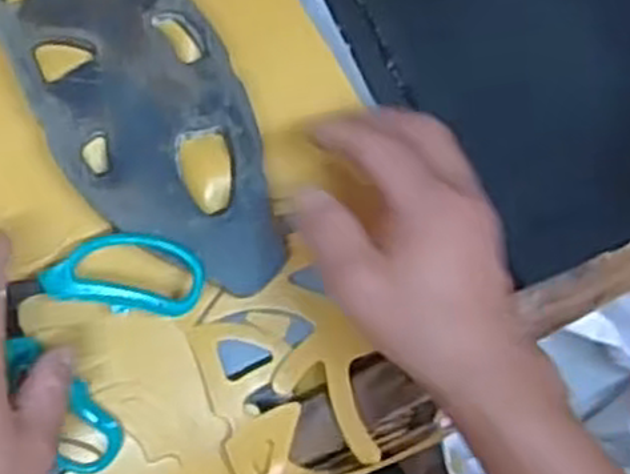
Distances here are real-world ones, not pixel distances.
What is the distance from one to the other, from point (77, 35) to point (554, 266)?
0.308 m

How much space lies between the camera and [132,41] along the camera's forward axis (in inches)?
21.28

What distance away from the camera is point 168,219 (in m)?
0.533

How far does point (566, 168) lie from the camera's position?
0.627 m

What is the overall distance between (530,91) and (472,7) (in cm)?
6.5

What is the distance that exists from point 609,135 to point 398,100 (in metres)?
0.140

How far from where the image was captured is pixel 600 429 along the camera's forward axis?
113.9cm

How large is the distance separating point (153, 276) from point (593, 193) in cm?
27.5

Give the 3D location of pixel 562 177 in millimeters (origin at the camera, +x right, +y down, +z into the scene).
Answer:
(153, -36, 624)

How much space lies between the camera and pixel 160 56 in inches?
21.39

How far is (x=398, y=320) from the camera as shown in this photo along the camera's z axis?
0.453 m

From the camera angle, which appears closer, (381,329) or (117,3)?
(381,329)

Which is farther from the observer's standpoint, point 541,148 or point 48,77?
point 541,148

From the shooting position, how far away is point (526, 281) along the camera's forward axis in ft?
1.979

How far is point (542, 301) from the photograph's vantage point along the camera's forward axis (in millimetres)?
599

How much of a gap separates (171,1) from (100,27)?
0.041 metres

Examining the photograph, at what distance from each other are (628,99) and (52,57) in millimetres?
358

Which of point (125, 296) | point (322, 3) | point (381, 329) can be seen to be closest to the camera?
point (381, 329)

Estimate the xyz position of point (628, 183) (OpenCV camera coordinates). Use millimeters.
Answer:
(194, -33, 631)

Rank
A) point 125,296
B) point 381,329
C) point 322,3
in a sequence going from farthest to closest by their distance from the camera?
point 322,3 → point 125,296 → point 381,329

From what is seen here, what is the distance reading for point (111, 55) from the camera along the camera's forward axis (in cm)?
53.8

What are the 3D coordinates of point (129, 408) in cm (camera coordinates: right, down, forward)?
(-10.1, 9.3, 53.6)

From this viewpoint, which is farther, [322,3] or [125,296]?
[322,3]
